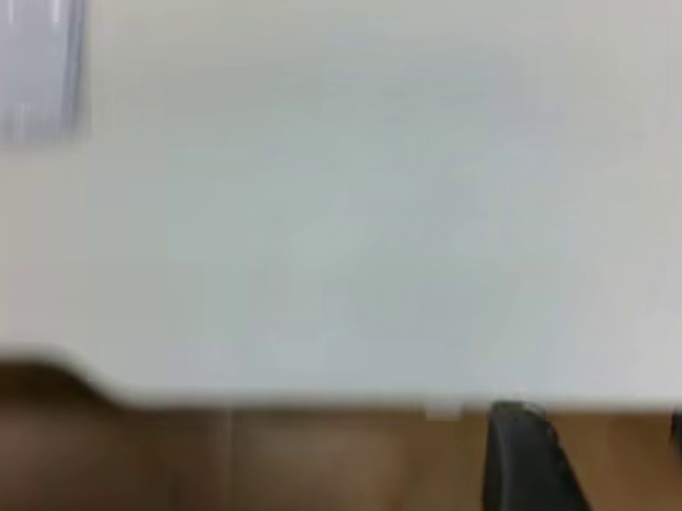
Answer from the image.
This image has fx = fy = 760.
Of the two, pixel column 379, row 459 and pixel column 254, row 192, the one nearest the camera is pixel column 254, row 192.
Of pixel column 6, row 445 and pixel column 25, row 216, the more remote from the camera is pixel column 6, row 445.
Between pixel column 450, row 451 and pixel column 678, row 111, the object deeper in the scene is pixel column 450, row 451.
